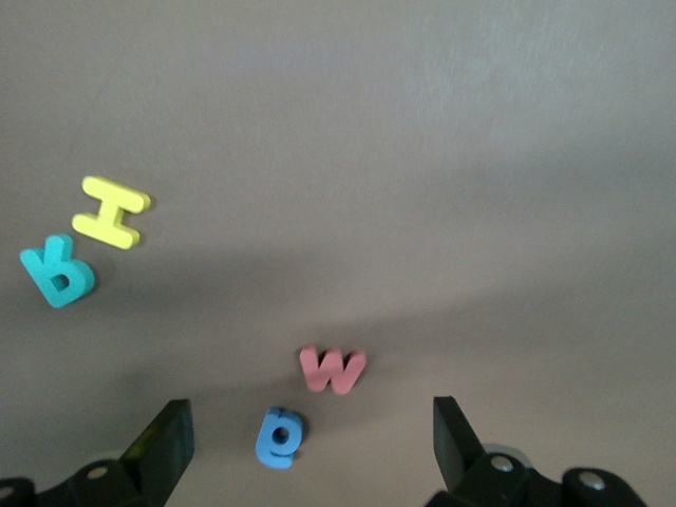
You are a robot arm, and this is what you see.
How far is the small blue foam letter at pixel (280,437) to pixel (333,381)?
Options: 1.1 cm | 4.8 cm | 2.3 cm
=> 4.8 cm
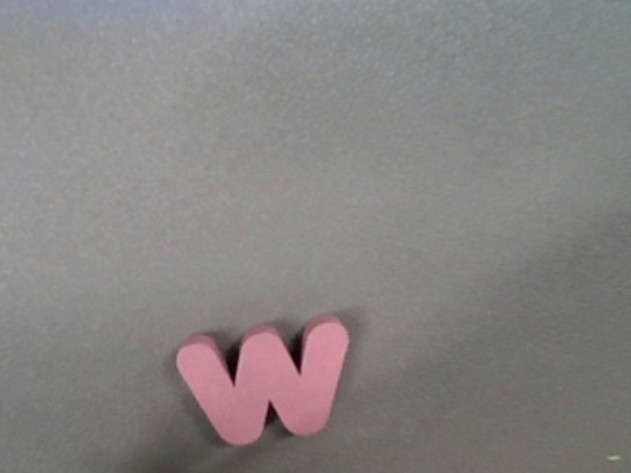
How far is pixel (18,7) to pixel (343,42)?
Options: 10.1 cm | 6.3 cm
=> 6.3 cm
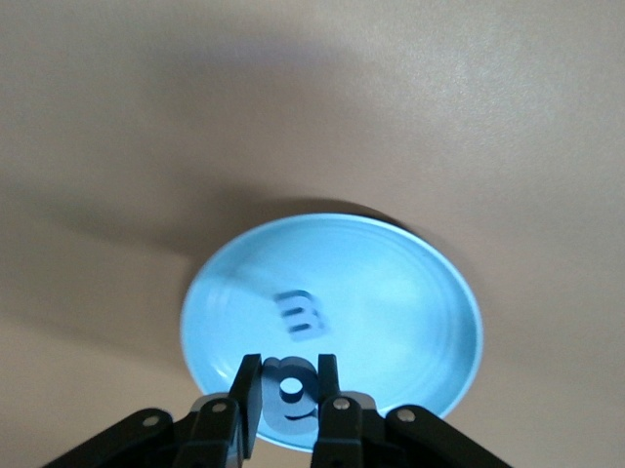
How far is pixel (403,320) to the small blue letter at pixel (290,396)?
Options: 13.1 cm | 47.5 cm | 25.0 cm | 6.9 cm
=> 13.1 cm
